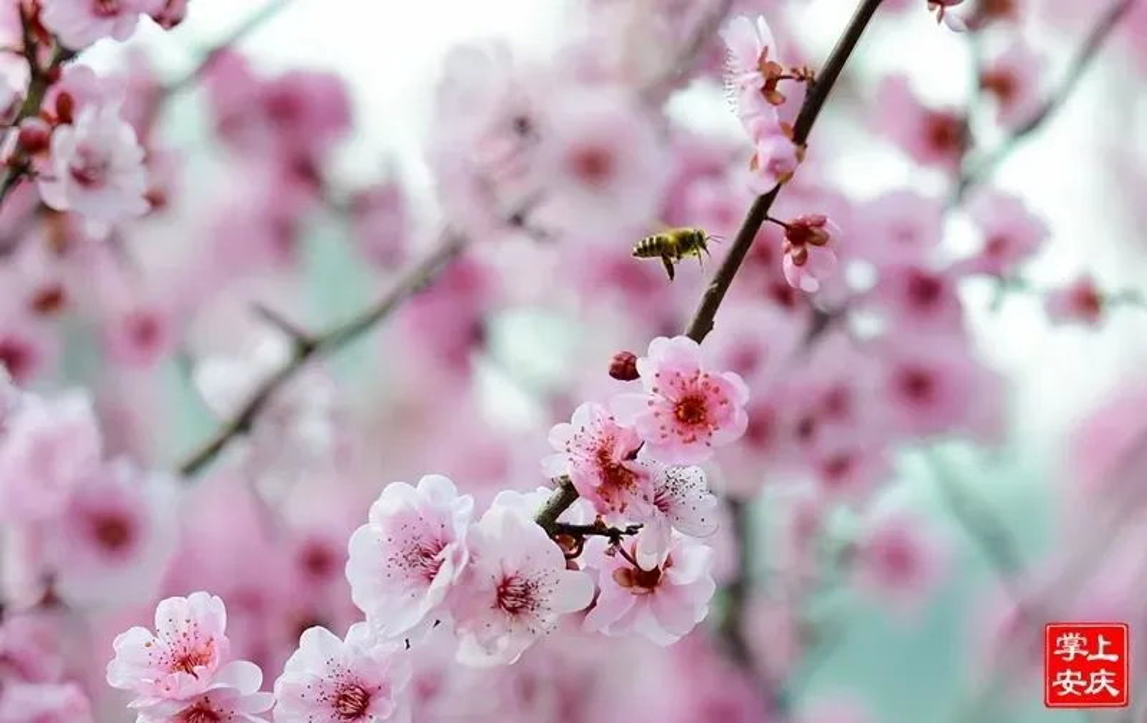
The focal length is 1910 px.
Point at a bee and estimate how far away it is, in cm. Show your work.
Position in the image: (674, 246)
Edges: (634, 253), (719, 238)
Size in pixels = sqrt((719 - 634)^2 + (253 - 238)^2) = 86 px
Real size: about 1.4 cm
Distance from the camera = focal length * real size / size in pixels = 1910 * 1.4 / 86 = 31.1 cm
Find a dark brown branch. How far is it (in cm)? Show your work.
Position in the image: (324, 349)
Edges: (178, 466), (462, 237)
Size in pixels = sqrt((462 - 178)^2 + (466 - 237)^2) = 365 px
Real size: about 8.3 cm
Distance from the camera = focal length * real size / size in pixels = 1910 * 8.3 / 365 = 43.4 cm
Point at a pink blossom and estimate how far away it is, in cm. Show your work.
Position in the image: (409, 554)
Edges: (379, 631), (439, 475)
Size in pixels = sqrt((439 - 379)^2 + (631 - 475)^2) = 167 px
Real size: about 2.6 cm
Distance from the camera = focal length * real size / size in pixels = 1910 * 2.6 / 167 = 29.7 cm
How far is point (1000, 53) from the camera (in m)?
0.518
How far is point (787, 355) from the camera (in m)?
0.468
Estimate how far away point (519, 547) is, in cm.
28.4
